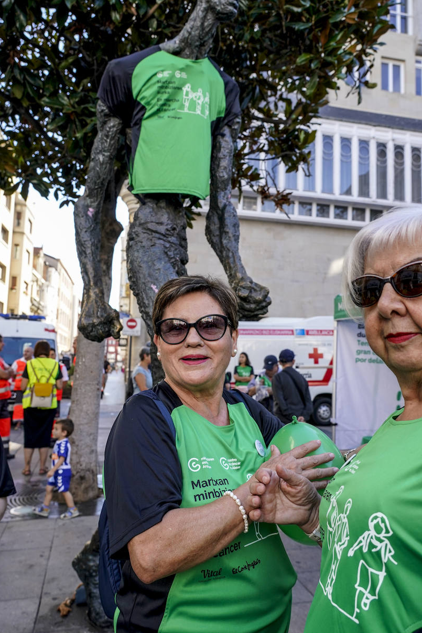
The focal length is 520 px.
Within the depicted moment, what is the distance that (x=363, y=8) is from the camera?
132 inches

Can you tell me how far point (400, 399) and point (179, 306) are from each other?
5782 millimetres

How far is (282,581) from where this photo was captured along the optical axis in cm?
161

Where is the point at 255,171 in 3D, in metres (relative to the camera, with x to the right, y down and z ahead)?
(0.43, -1.40, 5.04)

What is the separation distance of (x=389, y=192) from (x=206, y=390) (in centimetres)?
2551

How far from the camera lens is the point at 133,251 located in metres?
2.50

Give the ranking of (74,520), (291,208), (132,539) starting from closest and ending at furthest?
1. (132,539)
2. (74,520)
3. (291,208)

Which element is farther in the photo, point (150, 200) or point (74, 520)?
point (74, 520)

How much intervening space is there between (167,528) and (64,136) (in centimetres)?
347

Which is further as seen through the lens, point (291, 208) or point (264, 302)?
point (291, 208)

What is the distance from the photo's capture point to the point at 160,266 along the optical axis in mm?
2431

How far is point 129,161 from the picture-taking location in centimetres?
266

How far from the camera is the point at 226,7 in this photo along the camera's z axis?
2337mm

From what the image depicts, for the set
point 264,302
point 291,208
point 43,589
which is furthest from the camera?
point 291,208

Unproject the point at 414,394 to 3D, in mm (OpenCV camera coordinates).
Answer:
(495, 190, 1249)

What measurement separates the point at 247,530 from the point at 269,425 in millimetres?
469

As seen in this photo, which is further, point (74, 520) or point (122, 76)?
point (74, 520)

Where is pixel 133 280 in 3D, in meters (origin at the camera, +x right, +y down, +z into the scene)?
(-0.37, -0.17, 2.46)

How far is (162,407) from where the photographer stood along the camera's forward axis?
1587 mm

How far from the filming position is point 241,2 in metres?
3.33

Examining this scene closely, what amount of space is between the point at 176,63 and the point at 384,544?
2.24 m

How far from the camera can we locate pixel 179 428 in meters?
1.58

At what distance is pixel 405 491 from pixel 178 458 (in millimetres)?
686
